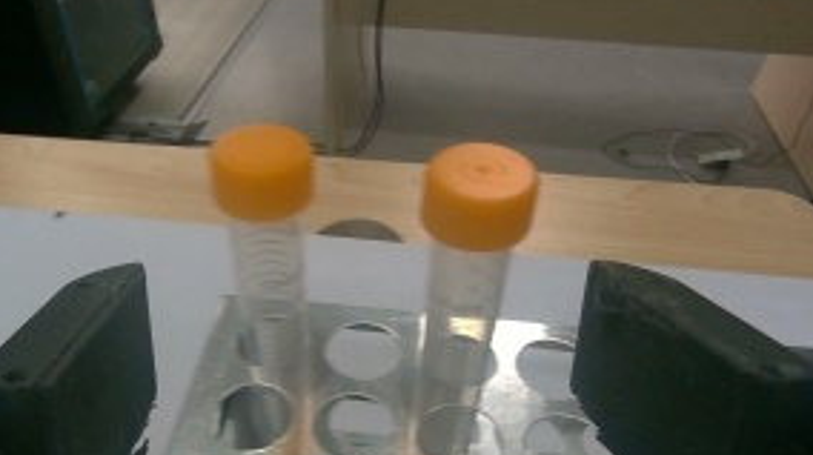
**Question:** Compute the depth of the orange cap at pixel (259, 153) in camera coordinates. In centimetres, please. No need to be exact. Digits only.
**Answer:** 12

**Question:** please estimate depth for the orange-capped tube at pixel (482, 178)
In centimetres, please. No need to be exact. Digits only.
**Answer:** 11

**Question:** Measure the width of the orange cap at pixel (259, 153) from the image. In centimetres, please. No need to be exact. Digits only.
**Answer:** 2

